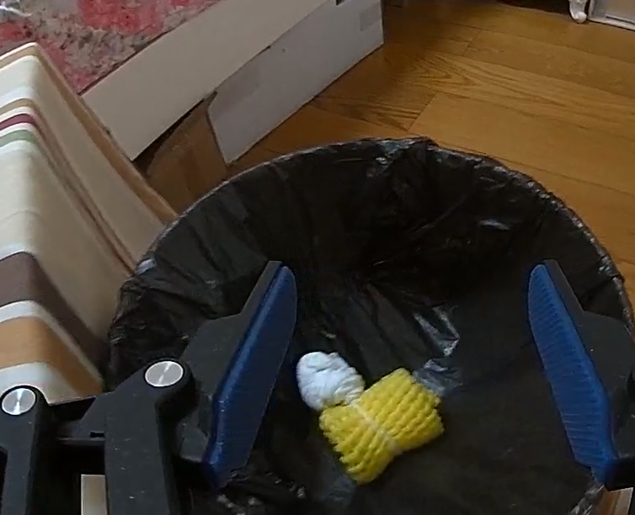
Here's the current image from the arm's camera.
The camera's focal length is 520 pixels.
What's the distance to the lined bin at pixel 360,239 from the camera position? In m, please. Just the number. Answer: 0.360
What's the distance to point 459,376 from the camera position? In m, please. Just the number. Answer: 0.333
What's the distance to point 366,439 from the camera position? In m, please. Just the number. Answer: 0.294
What's the distance to point 357,214 from the camera position? In m, please. Just the number. Answer: 0.351
What's the distance to point 221,33 from the camera position? In m, please. Just the number. Answer: 0.914
What's the distance to point 498,432 from the camera position? In m, please. Just the number. Answer: 0.276
So is point 247,190 further from the camera than 0.14 metres, would you say? Return a boolean. Answer: true
At what distance from the camera does point 40,2 appear? In m, please. Just the number. Answer: 0.585
